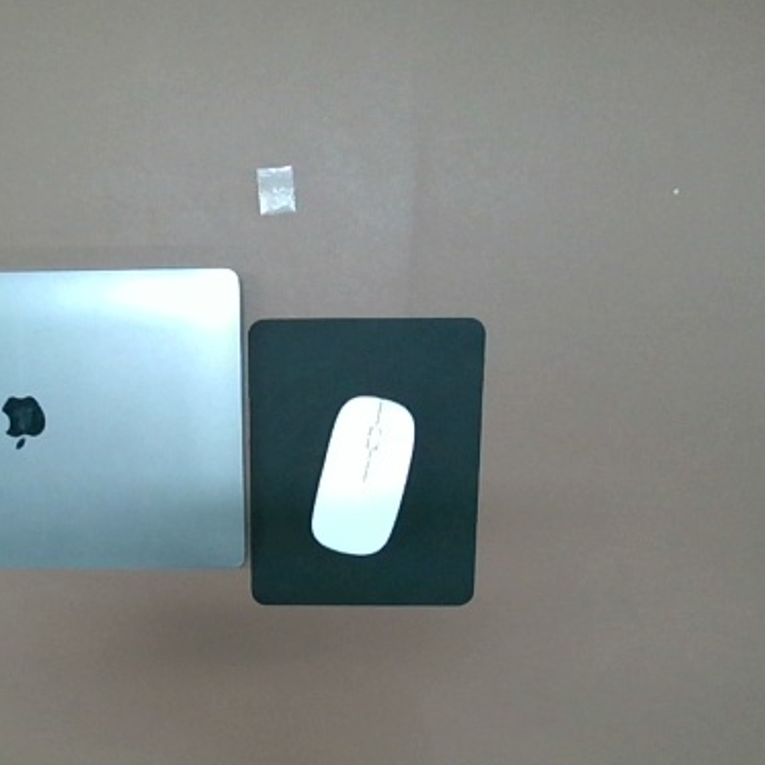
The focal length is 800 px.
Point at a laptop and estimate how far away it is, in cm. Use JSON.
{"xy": [21, 419], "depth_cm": 55.6}
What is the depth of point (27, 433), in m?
0.558
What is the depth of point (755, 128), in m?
0.509
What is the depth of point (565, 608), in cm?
58.2
